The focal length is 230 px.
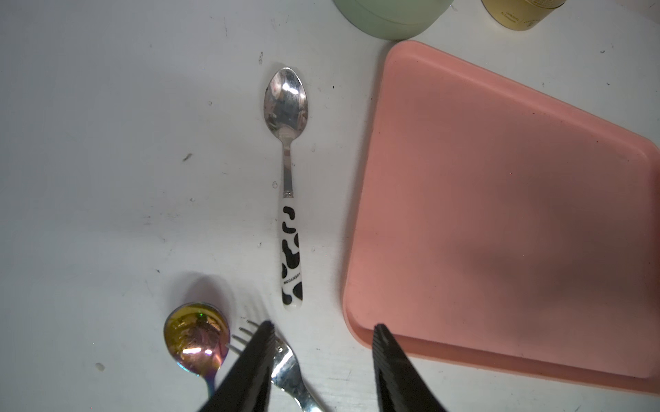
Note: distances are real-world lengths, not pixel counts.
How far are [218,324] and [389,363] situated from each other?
12.7cm

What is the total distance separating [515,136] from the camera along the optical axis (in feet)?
0.832

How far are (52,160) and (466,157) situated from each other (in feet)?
1.137

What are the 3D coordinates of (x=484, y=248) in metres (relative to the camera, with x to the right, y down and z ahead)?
(0.155, 0.043, 0.226)

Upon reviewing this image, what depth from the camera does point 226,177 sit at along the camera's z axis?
187mm

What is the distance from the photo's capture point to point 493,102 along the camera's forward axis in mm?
253

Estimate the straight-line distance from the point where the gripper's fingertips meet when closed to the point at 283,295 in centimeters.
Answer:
9.6

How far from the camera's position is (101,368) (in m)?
0.154

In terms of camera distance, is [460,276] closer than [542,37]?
Yes

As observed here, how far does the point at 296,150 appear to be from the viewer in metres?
0.202

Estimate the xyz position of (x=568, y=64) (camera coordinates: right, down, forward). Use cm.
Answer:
(30.6, -16.2, 29.2)

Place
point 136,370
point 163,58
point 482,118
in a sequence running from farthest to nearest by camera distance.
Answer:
1. point 482,118
2. point 163,58
3. point 136,370

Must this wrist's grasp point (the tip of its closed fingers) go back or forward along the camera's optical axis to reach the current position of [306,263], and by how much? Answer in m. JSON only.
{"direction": "forward", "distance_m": 0.096}

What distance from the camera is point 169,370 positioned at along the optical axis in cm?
16.2

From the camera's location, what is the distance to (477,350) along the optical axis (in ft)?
0.691

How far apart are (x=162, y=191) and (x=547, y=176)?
0.378 metres

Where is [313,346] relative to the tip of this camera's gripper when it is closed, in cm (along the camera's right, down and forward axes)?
(-1.0, 5.7, 8.8)

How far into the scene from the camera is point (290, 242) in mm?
187

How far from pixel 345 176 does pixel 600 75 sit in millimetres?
379

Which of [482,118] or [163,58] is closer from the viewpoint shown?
[163,58]

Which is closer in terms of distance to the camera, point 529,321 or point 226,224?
point 226,224

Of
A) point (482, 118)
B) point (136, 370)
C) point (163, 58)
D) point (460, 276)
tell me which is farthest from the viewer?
point (482, 118)

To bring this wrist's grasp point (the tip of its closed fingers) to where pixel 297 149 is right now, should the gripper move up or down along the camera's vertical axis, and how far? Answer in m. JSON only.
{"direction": "up", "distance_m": 0.093}

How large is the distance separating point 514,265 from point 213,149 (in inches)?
11.82

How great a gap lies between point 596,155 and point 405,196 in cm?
26.3

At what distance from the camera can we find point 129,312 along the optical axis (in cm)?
16.2

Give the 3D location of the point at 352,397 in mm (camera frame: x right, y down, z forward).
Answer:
(21, 146, 184)
